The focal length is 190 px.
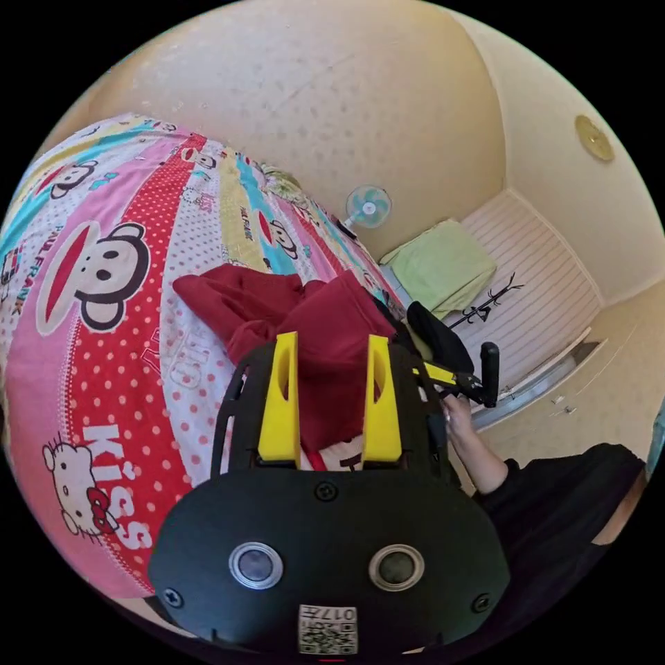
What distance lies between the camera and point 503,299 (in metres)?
2.03

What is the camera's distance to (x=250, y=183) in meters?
0.66

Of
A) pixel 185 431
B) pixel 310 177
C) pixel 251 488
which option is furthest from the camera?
pixel 310 177

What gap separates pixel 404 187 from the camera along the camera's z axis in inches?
60.55

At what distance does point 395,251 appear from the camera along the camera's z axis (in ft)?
7.76

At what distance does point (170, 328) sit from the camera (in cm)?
18.1

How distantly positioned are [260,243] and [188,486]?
513mm

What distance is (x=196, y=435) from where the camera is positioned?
145 millimetres

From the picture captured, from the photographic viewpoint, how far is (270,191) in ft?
2.73

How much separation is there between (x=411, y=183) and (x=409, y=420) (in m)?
2.27

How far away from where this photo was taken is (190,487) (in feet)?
0.36

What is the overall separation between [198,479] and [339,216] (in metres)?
1.98

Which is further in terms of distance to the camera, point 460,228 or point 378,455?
point 460,228

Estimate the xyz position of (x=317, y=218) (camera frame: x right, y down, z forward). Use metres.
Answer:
(-0.114, -0.769, 1.108)

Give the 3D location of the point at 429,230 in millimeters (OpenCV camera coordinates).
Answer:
(1276, -1466, 2217)

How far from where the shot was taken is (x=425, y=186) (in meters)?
1.58

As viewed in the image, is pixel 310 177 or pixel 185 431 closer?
pixel 185 431

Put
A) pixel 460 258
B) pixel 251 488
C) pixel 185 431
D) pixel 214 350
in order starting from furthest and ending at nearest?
pixel 460 258 > pixel 214 350 > pixel 185 431 > pixel 251 488

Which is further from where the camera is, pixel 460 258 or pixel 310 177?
pixel 460 258

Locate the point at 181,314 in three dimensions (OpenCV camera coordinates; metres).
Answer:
(-0.196, -0.031, 0.202)

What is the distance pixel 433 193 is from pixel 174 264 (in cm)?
253.9

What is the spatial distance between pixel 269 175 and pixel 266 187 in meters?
0.21

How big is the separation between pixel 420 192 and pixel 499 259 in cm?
151.4
